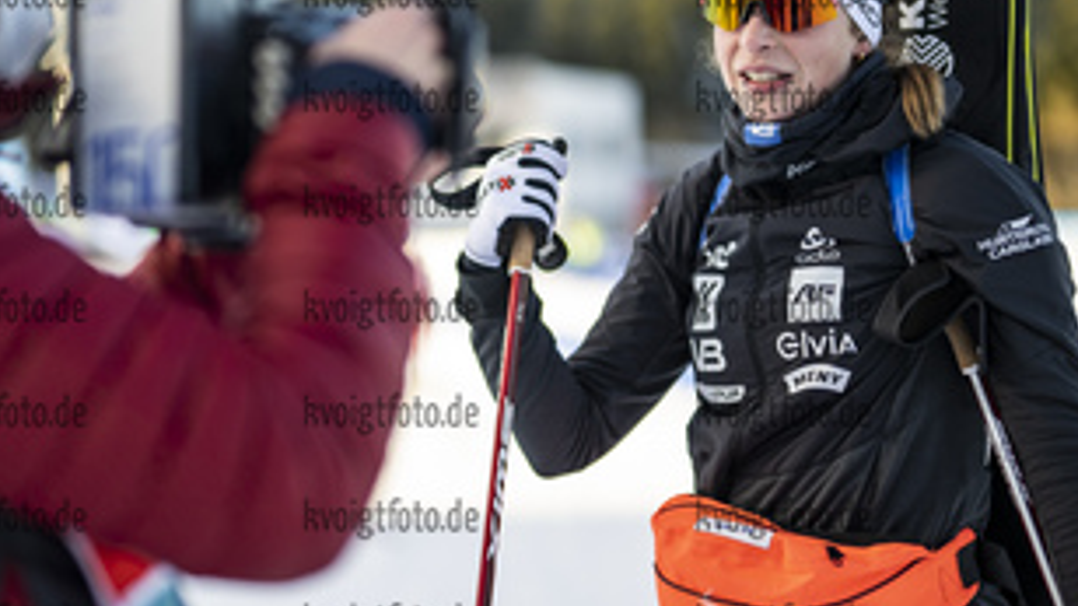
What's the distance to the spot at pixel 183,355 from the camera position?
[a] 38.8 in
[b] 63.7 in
[a]
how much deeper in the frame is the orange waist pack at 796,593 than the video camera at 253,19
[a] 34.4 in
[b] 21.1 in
[b]
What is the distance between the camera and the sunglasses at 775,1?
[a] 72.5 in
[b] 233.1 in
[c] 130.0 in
[a]
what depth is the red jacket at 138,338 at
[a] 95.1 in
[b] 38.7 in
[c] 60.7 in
[b]
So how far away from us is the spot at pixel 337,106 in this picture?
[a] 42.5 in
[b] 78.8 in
[a]
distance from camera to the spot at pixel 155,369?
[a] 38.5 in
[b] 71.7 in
[a]
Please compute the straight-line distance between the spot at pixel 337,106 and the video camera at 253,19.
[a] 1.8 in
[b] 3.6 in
[b]
